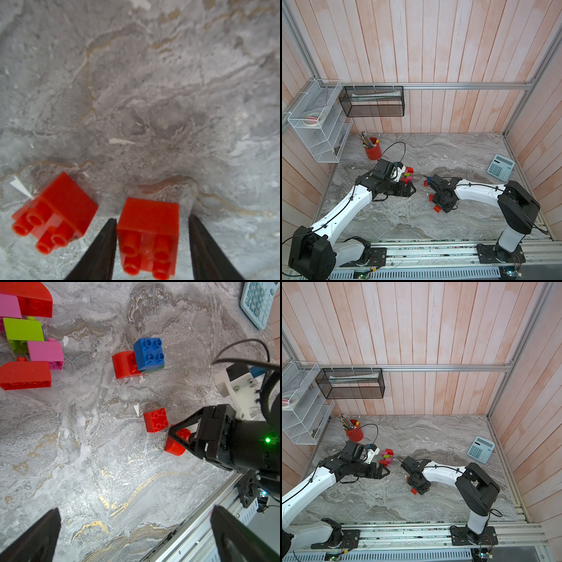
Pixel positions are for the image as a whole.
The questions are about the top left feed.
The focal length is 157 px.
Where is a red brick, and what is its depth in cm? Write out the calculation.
Pixel: (148, 233)
Edges: (117, 235), (178, 242)
Span in pixels = sqrt((178 - 117)^2 + (242 - 235)^2) = 61 px
Actual span: about 3.1 cm
Depth = focal length * actual span / span in pixels = 157 * 3.1 / 61 = 8.0 cm
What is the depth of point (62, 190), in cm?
9.1
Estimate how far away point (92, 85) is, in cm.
7.3
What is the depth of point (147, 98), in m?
0.072
